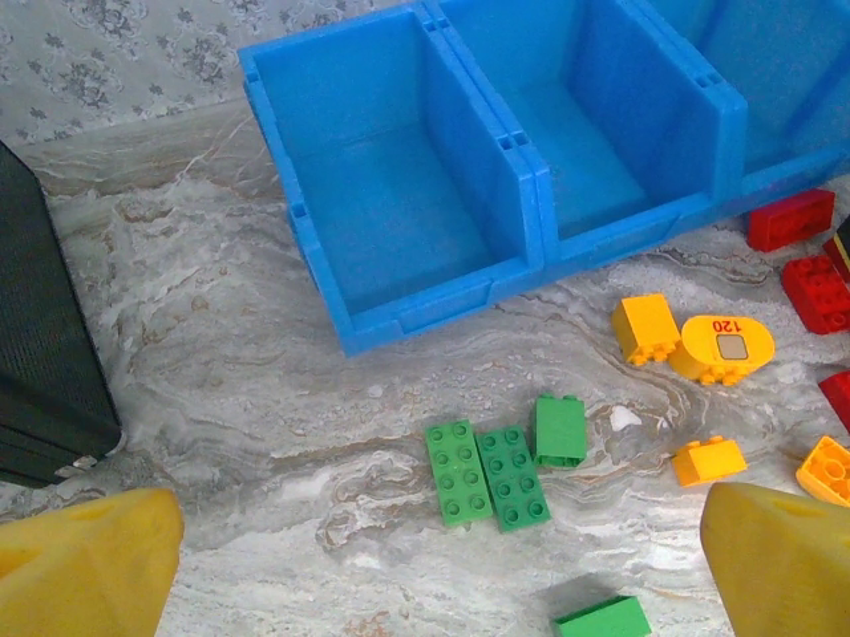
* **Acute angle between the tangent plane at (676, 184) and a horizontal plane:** 89°
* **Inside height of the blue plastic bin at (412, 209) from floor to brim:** 0.109 m
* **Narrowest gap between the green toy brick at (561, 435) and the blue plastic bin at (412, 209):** 0.075 m
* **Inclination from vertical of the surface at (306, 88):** 3°
